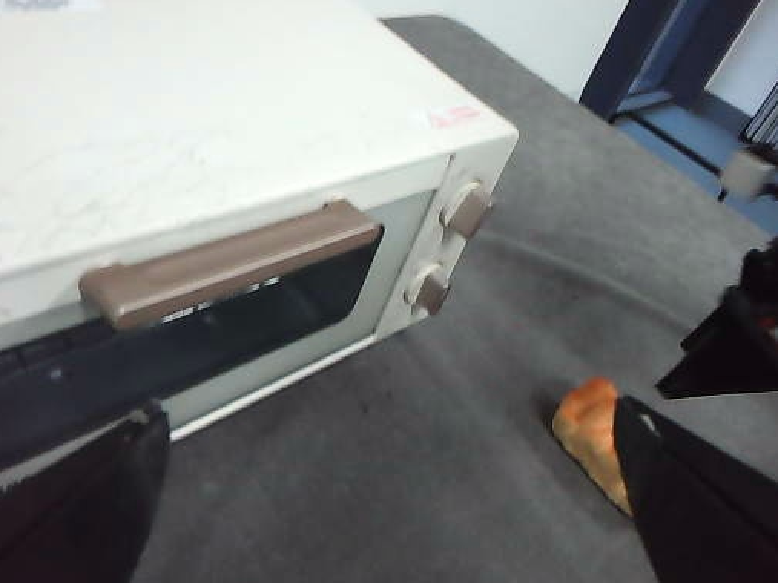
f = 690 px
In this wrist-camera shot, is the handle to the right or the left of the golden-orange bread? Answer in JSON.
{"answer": "left"}
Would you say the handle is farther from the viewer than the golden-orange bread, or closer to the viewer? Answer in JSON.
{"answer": "closer"}
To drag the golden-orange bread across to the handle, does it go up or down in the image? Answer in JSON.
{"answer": "up"}
